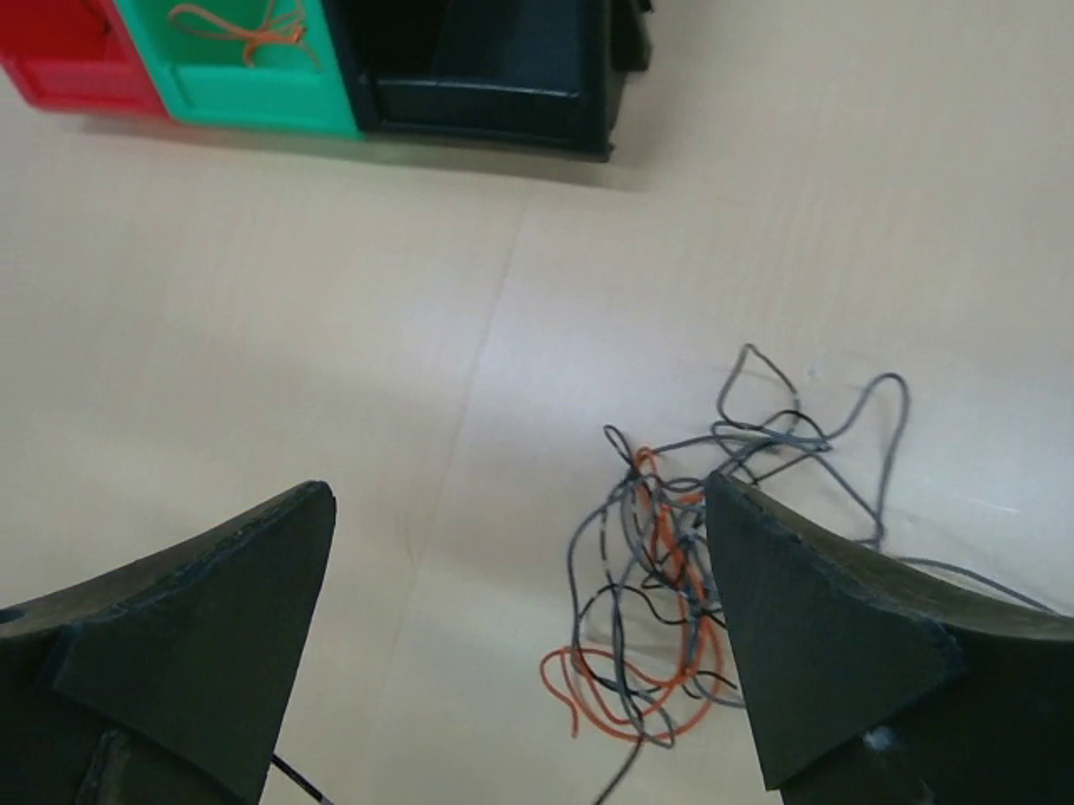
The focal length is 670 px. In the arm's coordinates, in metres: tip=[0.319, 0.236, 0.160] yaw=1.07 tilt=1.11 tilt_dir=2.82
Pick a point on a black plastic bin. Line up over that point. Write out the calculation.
Black plastic bin: at (405, 46)
Going straight down, the gripper lands at: (637, 514)
Gap right in the image ≈ -0.090 m
Gap up in the image ≈ 0.213 m
Image right, in the arm's axes = (cos(yaw), sin(yaw)) = (cos(1.07), sin(1.07)) = (0.480, 0.877)
Image up, in the arm's axes = (-sin(yaw), cos(yaw)) = (-0.877, 0.480)
Move = gap right * image right + gap up * image up = -0.090 * (0.480, 0.877) + 0.213 * (-0.877, 0.480) = (-0.230, 0.023) m
Goal = tip + move = (0.319, 0.236) + (-0.230, 0.023) = (0.089, 0.259) m
Length of the move = sqrt((-0.230)^2 + 0.023^2) = 0.231 m
Lined up to begin with (within 0.02 m)? 0.231 >= 0.02, so no
